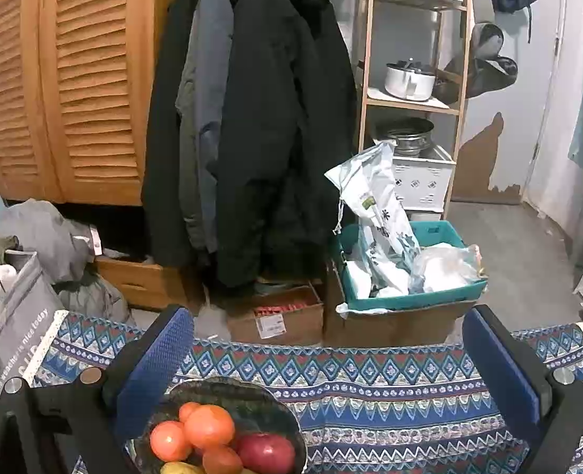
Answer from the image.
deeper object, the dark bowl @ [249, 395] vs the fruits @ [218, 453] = The dark bowl
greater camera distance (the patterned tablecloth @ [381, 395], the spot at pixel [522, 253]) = The spot at pixel [522, 253]
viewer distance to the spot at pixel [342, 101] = 75 cm
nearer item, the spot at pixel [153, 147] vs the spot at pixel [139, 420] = The spot at pixel [139, 420]
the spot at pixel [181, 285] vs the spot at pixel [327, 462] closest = The spot at pixel [327, 462]
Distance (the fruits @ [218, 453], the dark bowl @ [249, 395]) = 15 cm
